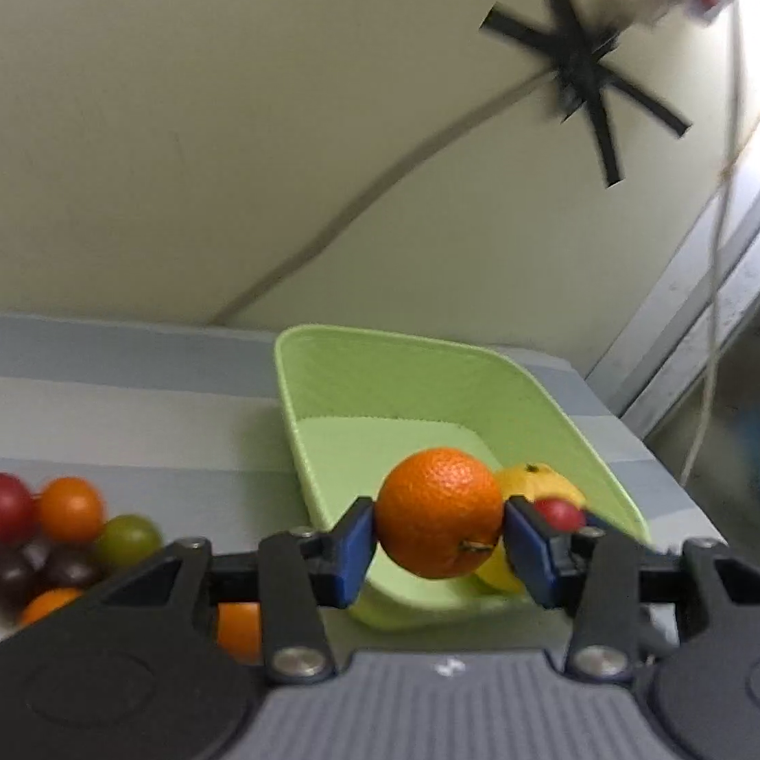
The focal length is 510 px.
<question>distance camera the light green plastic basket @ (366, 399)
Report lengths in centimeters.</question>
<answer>Somewhere near 31 centimeters.</answer>
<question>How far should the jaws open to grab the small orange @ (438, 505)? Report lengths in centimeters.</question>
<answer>I'd say 3 centimeters.</answer>
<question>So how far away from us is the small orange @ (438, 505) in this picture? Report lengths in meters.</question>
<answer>Around 0.13 meters.</answer>
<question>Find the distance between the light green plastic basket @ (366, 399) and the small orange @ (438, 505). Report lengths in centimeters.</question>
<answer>Around 19 centimeters.</answer>
